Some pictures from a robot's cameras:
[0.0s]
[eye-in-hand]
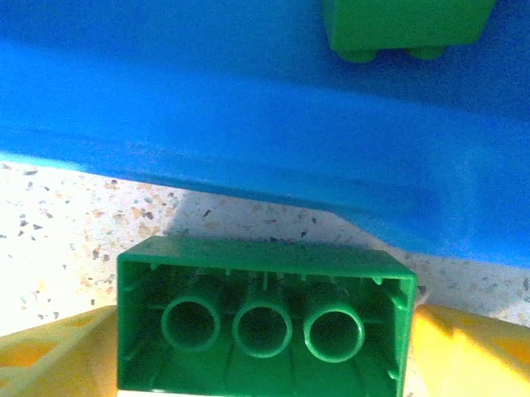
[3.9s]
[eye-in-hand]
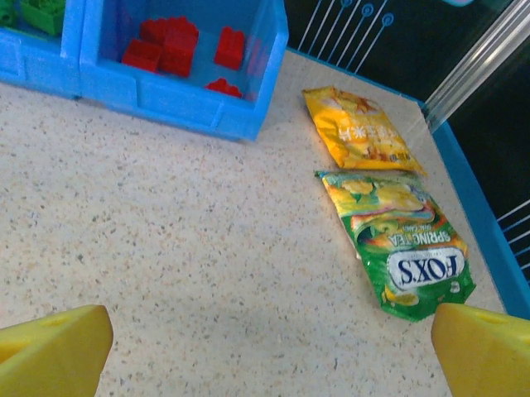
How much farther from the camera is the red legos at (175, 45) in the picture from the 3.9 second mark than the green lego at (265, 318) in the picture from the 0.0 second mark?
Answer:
10.2 inches
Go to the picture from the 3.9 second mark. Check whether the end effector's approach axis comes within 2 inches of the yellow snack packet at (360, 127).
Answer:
no
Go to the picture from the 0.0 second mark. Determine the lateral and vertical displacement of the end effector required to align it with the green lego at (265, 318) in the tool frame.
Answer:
left: 0.1 inches, then up: 0.4 inches
